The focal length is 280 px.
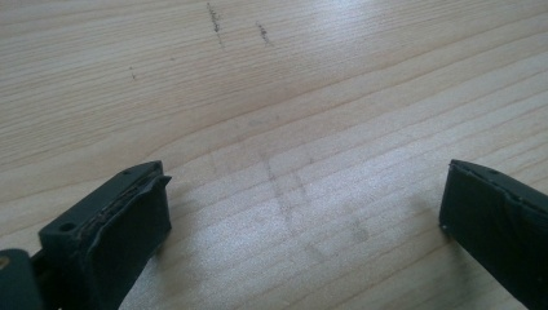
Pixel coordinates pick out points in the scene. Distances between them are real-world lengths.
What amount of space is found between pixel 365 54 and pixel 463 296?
103 mm

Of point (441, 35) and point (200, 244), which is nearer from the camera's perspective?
point (200, 244)

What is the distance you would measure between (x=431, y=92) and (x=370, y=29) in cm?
4.4

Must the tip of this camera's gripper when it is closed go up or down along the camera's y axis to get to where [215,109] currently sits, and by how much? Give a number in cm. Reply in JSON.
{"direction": "up", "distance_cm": 2.7}

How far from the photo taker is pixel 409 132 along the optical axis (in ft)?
0.370

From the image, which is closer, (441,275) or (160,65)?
(441,275)

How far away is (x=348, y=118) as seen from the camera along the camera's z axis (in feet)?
0.380

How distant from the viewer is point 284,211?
99mm

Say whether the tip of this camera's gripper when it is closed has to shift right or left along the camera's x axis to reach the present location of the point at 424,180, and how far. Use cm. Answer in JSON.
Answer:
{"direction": "right", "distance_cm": 4.6}

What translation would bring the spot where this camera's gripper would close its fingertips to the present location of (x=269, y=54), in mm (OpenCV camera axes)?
(-12, -55, 18)

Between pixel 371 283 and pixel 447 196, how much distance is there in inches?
1.40

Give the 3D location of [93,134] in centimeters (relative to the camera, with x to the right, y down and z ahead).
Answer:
(-7.4, -0.8, 11.4)

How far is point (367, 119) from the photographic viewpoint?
0.379 ft

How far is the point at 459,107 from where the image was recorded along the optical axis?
0.118m

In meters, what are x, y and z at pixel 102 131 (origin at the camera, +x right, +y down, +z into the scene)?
(-0.070, -0.010, 0.114)

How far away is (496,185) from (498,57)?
98 millimetres

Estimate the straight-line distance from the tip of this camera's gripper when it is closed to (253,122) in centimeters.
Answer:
2.8

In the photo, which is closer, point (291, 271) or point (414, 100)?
point (291, 271)

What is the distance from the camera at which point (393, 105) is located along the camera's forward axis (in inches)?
4.67

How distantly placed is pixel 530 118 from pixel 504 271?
8.4 cm

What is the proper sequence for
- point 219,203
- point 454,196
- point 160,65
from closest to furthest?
point 454,196 < point 219,203 < point 160,65

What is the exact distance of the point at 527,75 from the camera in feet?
0.410

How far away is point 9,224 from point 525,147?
19.4cm

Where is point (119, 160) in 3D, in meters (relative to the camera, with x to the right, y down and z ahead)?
(-0.060, 0.002, 0.109)

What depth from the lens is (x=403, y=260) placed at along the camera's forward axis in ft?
0.301

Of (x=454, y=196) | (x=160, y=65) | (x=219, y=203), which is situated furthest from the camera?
(x=160, y=65)

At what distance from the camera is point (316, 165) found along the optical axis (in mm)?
107
